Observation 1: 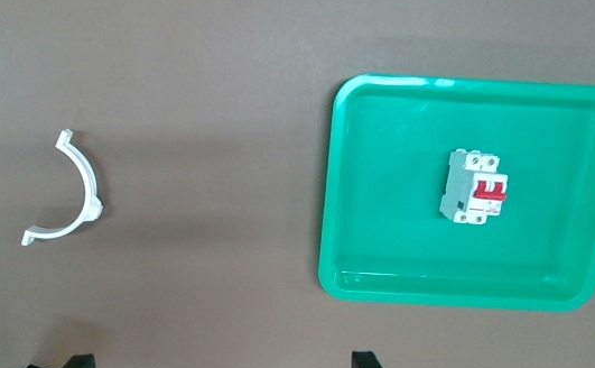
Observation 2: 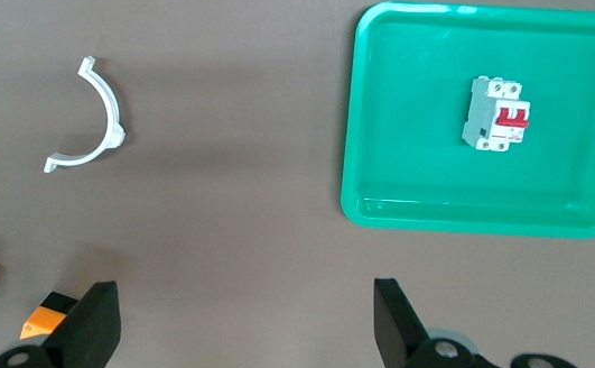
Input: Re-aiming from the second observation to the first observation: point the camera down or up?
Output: up
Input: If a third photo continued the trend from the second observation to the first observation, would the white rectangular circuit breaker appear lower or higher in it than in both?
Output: lower
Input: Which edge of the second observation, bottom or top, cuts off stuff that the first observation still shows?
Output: top
